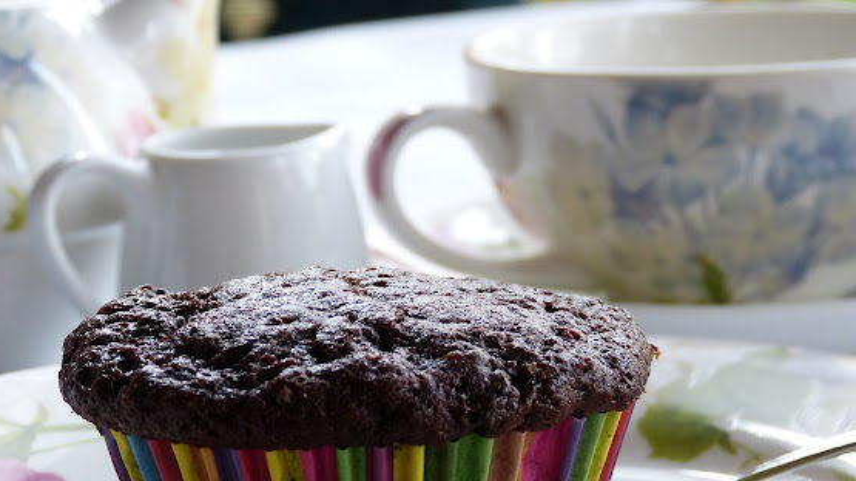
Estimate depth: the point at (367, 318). Roughly 281 millimeters.
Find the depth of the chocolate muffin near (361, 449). Roughly 270 millimeters.
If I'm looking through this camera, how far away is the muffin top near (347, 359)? Roughly 269 millimeters.
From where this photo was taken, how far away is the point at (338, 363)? Roughly 269 millimeters.
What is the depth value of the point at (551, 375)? Roughly 274 millimeters.
